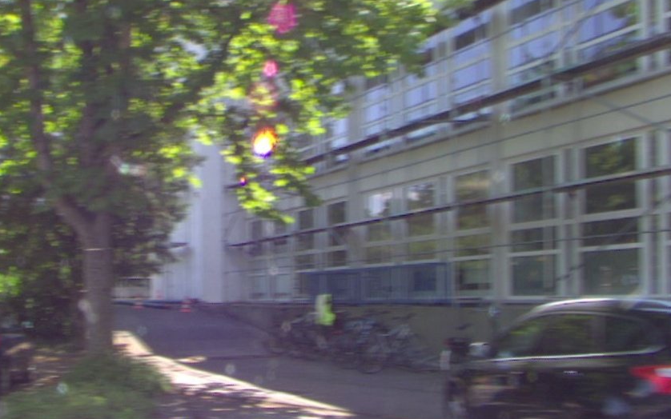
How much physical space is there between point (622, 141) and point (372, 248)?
802 centimetres

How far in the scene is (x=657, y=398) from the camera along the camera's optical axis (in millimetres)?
5402

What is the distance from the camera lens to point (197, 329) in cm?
2234

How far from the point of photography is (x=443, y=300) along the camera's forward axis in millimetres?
18949

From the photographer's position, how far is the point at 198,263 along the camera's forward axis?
27820 mm

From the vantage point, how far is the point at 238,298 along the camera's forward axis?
28.2 m

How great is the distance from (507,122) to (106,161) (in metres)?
9.21

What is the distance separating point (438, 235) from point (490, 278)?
1878 mm

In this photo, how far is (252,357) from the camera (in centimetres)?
1772

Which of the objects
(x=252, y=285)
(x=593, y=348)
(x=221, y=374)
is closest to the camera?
(x=593, y=348)

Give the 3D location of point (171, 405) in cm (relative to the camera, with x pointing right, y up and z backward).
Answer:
(-228, -263, -1064)

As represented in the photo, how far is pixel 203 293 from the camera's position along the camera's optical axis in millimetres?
27557

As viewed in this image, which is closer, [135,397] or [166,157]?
[135,397]

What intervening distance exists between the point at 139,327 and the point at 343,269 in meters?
6.13

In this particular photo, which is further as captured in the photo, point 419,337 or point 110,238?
point 419,337

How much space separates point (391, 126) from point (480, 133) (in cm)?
343

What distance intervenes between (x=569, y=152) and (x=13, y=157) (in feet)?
39.0

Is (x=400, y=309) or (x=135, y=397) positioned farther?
(x=400, y=309)

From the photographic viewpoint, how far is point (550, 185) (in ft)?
50.4

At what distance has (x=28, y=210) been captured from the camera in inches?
683

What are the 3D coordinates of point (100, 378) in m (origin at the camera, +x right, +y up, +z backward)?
(-3.40, -2.36, -10.94)

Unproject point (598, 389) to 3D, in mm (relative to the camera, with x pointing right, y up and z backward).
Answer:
(1893, -1280, -6045)

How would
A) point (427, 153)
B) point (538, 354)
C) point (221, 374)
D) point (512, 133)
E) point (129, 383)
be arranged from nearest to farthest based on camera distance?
point (538, 354), point (129, 383), point (221, 374), point (512, 133), point (427, 153)
